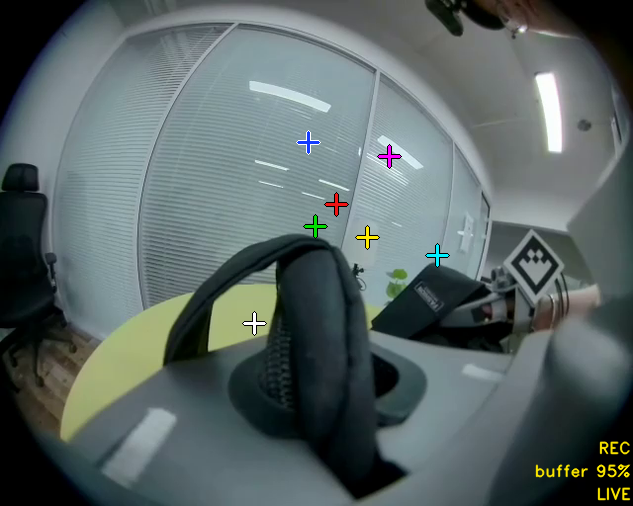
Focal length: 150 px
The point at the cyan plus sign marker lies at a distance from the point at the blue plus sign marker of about 1475 mm.
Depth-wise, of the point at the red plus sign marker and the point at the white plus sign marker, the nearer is the point at the white plus sign marker.
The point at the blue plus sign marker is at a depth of 664 mm.
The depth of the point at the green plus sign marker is 763 mm.
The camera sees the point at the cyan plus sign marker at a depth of 1233 mm.
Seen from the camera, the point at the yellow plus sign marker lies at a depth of 560 mm.
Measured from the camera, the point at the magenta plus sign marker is 836 mm away.
